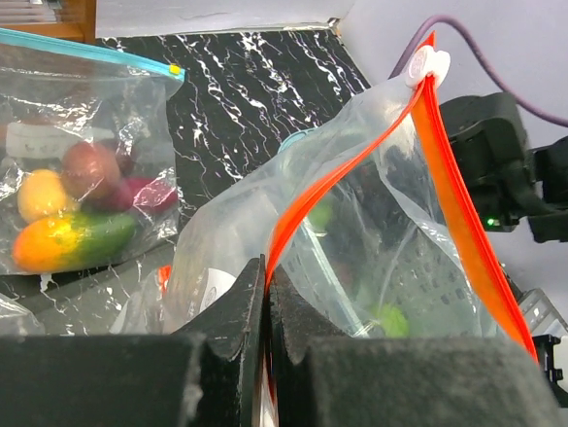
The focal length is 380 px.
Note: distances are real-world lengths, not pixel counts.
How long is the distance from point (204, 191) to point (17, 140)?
0.782 feet

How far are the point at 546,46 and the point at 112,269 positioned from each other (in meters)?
0.757

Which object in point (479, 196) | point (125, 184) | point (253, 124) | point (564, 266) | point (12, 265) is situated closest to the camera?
point (479, 196)

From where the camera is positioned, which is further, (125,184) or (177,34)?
(177,34)

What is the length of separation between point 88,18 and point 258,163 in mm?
309

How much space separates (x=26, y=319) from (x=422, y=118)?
0.328 m

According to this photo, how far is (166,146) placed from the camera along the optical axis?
466 millimetres

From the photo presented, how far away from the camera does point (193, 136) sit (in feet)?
1.909

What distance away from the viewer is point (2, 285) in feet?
1.256

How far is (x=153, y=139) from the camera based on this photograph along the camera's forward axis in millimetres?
449

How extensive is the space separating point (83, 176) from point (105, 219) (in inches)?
1.97

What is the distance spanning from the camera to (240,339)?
73 mm

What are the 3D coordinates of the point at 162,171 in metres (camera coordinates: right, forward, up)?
(-0.146, 0.452, 0.050)

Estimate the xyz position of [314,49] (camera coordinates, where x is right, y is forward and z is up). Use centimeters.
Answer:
(6.5, 83.0, 35.6)

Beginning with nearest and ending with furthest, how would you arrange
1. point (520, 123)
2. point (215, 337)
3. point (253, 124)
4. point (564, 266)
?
1. point (215, 337)
2. point (520, 123)
3. point (253, 124)
4. point (564, 266)

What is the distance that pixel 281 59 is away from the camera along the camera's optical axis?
0.764m

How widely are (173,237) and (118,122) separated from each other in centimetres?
15.5

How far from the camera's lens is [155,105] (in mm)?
465

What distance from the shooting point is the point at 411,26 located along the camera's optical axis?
0.813m

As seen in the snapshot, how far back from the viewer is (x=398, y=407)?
30 millimetres

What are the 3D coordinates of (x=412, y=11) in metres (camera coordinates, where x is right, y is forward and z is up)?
(0.267, 0.803, 0.422)

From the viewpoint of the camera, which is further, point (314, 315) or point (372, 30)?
point (372, 30)
